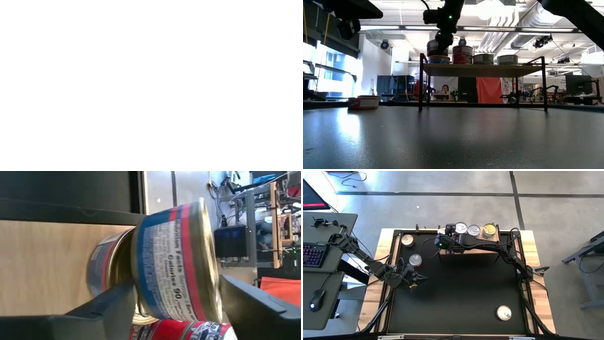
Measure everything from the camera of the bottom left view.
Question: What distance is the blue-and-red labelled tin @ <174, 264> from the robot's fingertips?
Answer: about 0.020 metres

